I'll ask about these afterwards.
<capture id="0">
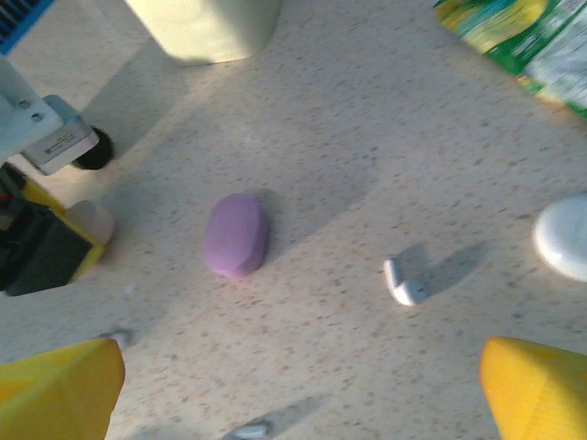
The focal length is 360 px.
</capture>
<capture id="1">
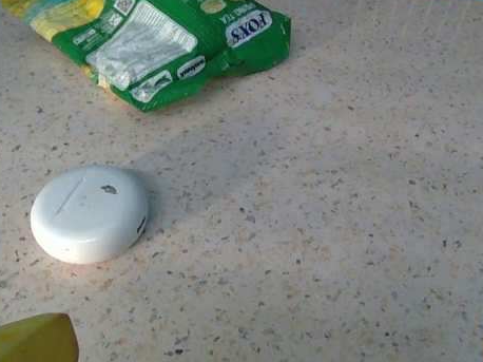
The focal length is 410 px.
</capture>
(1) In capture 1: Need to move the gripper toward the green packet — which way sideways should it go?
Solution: left
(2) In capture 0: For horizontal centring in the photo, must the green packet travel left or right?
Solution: left
